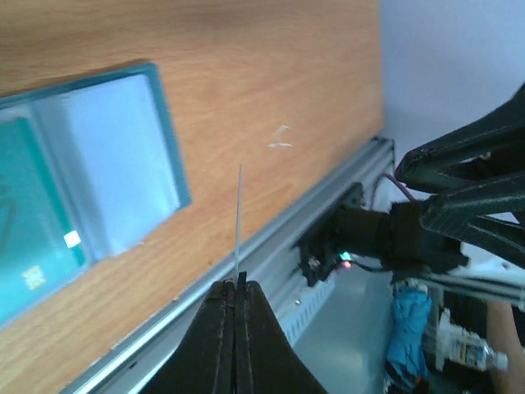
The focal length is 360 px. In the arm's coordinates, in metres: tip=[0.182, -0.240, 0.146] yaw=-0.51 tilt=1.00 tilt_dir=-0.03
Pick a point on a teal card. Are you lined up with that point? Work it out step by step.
Teal card: pixel (13, 248)
Spot straight below the gripper: (25, 232)
Error right in the picture ≈ -0.006 m
Error up in the picture ≈ -0.007 m
Picture right, in the arm's axes = (cos(yaw), sin(yaw)) = (cos(-0.51), sin(-0.51)) = (0.873, -0.488)
Picture up, in the arm's axes = (-sin(yaw), cos(yaw)) = (0.488, 0.873)
Move = error right × picture right + error up × picture up = -0.006 × (0.873, -0.488) + (-0.007) × (0.488, 0.873) = (-0.009, -0.003) m
New position = tip + move = (0.182, -0.240) + (-0.009, -0.003) = (0.173, -0.243) m
Distance to move = √((-0.009)² + (-0.003)²) = 0.009 m
Lined up (within 0.02 m)? 0.009 < 0.02, so yes
